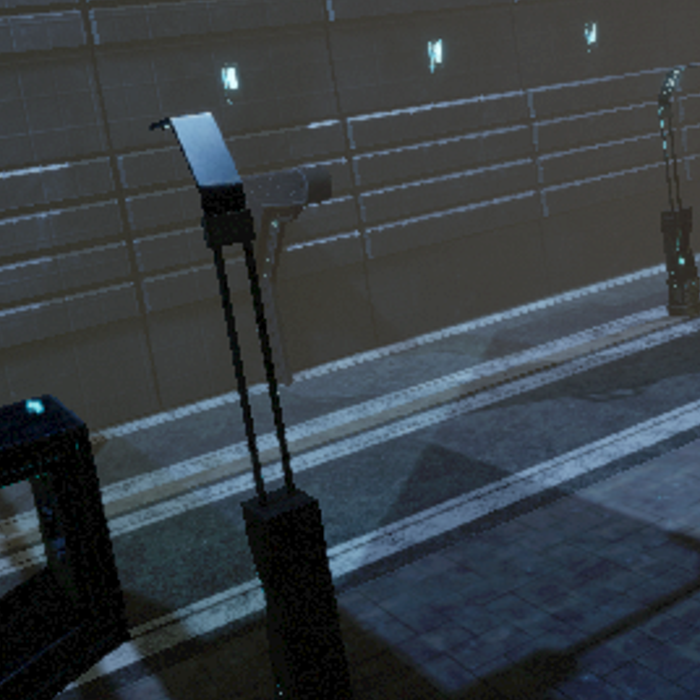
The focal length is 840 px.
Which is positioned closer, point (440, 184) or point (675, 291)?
point (675, 291)

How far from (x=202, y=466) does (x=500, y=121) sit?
43.6 ft

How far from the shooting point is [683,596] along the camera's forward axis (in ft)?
31.1

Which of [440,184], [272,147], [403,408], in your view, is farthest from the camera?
[440,184]

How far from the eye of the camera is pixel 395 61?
69.8 ft

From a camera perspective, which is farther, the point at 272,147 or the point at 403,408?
the point at 272,147

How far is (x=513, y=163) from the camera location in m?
23.5

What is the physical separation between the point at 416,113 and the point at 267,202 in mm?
5944

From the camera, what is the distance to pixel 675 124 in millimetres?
26654

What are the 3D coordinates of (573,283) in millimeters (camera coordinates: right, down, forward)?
(6393, -2105, 25413)

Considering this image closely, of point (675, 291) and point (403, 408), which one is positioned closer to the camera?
point (403, 408)

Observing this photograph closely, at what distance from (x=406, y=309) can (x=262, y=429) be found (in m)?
6.96

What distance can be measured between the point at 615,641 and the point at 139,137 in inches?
549

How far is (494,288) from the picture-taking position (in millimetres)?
23889

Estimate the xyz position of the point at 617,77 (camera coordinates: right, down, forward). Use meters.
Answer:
(7.80, -8.22, 25.18)

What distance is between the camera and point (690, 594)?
9.52 meters

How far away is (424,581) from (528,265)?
15.5 metres

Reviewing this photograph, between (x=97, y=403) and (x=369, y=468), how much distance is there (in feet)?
24.0

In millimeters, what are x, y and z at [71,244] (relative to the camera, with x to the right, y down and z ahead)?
(-6061, -2327, 17347)

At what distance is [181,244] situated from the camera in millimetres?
18635

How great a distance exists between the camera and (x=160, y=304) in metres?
18.6

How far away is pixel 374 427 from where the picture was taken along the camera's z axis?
16.1 metres

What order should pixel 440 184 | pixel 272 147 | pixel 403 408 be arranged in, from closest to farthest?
pixel 403 408 < pixel 272 147 < pixel 440 184
